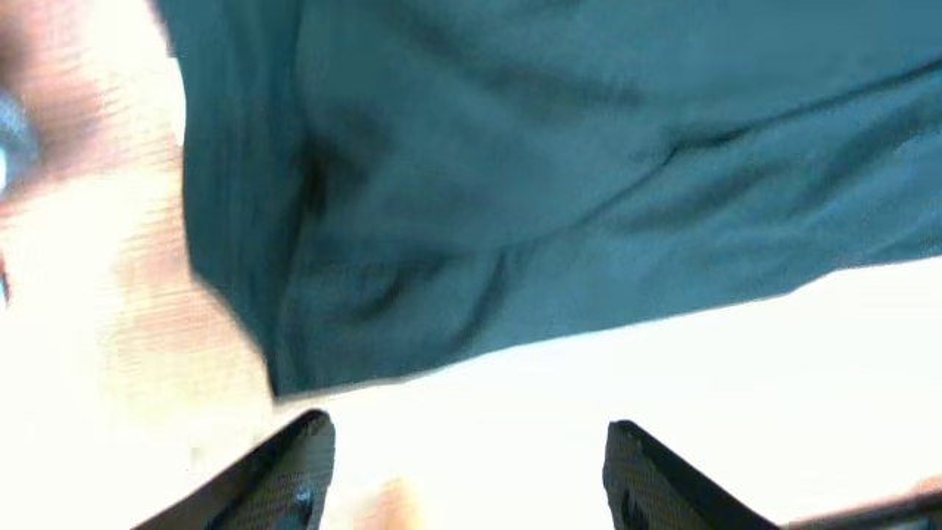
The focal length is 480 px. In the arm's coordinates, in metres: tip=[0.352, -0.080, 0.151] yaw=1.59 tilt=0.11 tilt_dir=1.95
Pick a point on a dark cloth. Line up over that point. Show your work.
Dark cloth: pixel (560, 175)
Going straight down, the gripper lands at: (439, 209)
Offset right in the image ~ 0.060 m
Offset up in the image ~ 0.015 m
Image right, in the arm's axes = (cos(yaw), sin(yaw)) = (cos(1.59), sin(1.59)) = (-0.019, 1.000)
Image up, in the arm's axes = (-sin(yaw), cos(yaw)) = (-1.000, -0.019)
Move = offset right * image right + offset up * image up = 0.060 * (-0.019, 1.000) + 0.015 * (-1.000, -0.019) = (-0.016, 0.060) m
New position = tip + move = (0.352, -0.080) + (-0.016, 0.060) = (0.336, -0.020) m
Length of the move = sqrt((-0.016)**2 + 0.060**2) = 0.062 m
Lined up before the move (within 0.02 m)? 0.062 >= 0.02, so no
